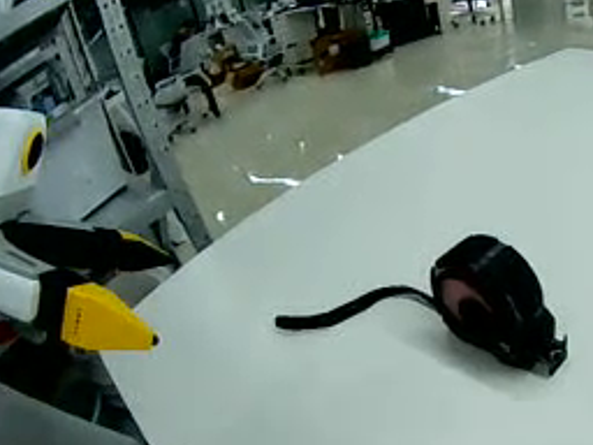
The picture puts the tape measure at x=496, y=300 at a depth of 29.9 cm.
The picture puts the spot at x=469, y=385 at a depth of 32.5 cm.
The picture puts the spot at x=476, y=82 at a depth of 328.5 cm.
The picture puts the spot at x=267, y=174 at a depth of 292.3 cm.
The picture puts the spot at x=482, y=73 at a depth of 344.5 cm.
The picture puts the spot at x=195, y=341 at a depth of 51.1 cm.
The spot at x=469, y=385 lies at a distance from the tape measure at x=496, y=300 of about 7.4 cm.
